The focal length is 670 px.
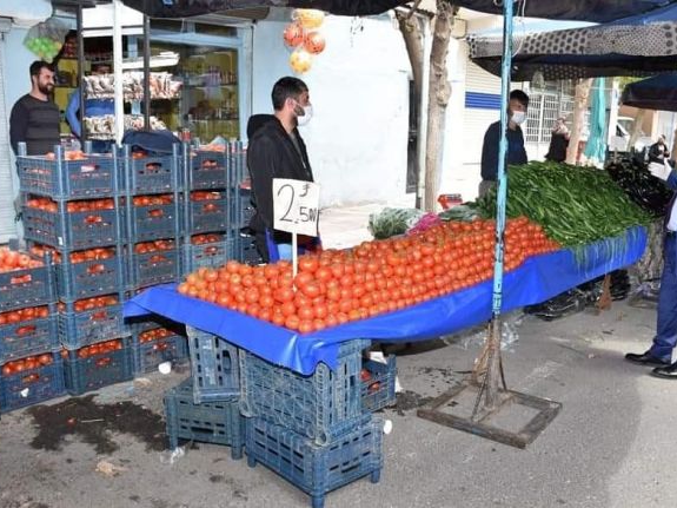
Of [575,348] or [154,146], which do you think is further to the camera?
[575,348]

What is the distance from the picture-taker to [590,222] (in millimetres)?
6429

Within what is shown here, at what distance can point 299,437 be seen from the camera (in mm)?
3725

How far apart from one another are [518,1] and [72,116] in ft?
18.0

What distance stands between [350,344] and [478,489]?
119 cm

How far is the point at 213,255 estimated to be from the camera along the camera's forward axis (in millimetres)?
5779

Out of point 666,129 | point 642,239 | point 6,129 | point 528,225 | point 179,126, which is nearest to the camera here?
point 528,225

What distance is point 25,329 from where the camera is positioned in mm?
4803

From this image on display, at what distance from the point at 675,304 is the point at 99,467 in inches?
188

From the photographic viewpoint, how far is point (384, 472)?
13.4ft

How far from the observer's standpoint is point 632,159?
8609 mm

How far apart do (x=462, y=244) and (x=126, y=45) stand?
7.54m

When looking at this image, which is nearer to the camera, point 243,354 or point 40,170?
point 243,354

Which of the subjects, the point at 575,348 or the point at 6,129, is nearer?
the point at 575,348

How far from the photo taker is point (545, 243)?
5.72m

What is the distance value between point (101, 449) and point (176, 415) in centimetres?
56

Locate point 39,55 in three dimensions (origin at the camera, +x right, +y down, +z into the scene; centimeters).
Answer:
(-396, -262, 902)

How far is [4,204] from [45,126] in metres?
2.76

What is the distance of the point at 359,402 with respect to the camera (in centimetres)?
387

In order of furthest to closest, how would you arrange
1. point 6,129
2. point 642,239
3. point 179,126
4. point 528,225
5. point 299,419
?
point 179,126 > point 6,129 > point 642,239 > point 528,225 > point 299,419

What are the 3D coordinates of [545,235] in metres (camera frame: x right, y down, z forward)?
(1.83, -0.17, 5.85)

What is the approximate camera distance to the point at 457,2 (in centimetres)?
500

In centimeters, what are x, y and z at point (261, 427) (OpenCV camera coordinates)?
(-45, 102, 395)
